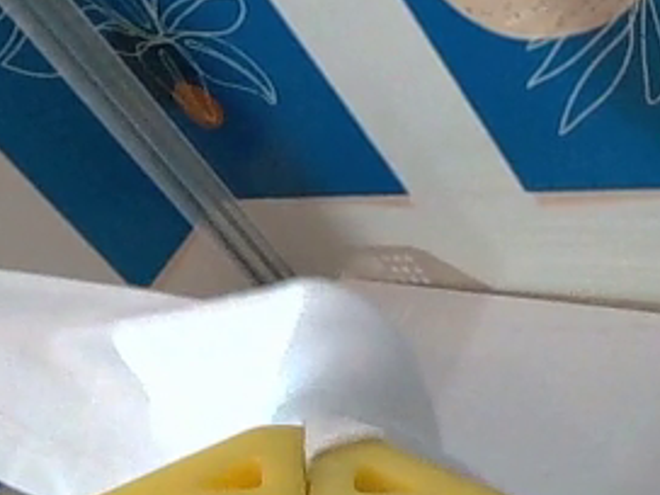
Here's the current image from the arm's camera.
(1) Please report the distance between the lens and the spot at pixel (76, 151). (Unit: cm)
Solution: Roughly 93.6 cm from the viewpoint.
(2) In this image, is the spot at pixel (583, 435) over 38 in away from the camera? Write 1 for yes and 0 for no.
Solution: 0
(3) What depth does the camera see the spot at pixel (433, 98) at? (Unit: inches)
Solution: Close to 28.8 in.
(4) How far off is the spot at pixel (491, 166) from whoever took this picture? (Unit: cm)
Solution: Roughly 76.0 cm from the viewpoint.
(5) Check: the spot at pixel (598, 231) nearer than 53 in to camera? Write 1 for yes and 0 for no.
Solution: 1
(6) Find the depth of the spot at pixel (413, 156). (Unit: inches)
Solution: About 31.7 in from the camera.
